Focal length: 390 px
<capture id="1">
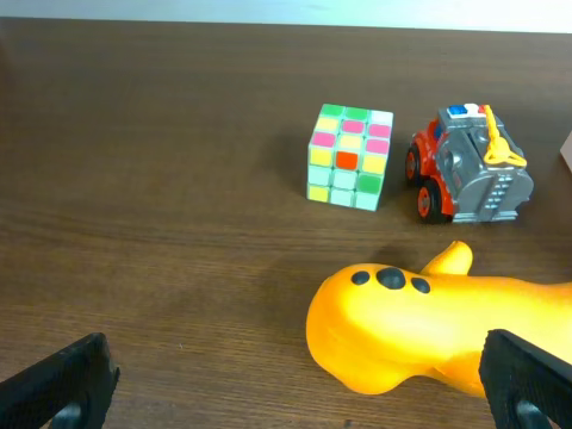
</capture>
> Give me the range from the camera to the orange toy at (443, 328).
17.2 cm.
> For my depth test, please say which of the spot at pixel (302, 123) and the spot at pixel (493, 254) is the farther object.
The spot at pixel (302, 123).
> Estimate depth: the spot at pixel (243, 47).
52.3 cm.
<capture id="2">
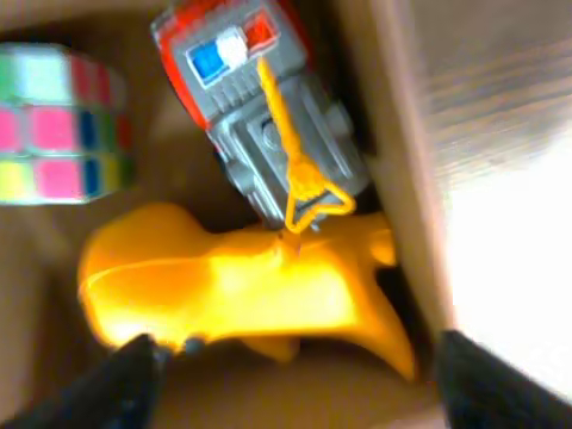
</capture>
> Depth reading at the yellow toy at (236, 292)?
15.8 cm.
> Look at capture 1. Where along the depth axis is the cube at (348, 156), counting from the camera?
27.7 cm.
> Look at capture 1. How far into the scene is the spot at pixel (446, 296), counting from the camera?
18.0 cm.
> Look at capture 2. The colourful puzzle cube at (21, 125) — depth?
14.8 cm.
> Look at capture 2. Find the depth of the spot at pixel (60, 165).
15.2 cm.
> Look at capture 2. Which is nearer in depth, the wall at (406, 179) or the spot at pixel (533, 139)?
The wall at (406, 179).
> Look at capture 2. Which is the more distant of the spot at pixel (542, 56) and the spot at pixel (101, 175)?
The spot at pixel (542, 56).
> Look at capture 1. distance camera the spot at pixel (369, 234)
29.0 cm.
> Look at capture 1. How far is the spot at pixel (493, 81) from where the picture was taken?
43.6 cm.
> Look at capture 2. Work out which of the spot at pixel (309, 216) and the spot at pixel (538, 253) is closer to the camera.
The spot at pixel (309, 216).
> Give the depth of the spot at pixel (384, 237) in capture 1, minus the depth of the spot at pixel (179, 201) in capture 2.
7.2 cm.
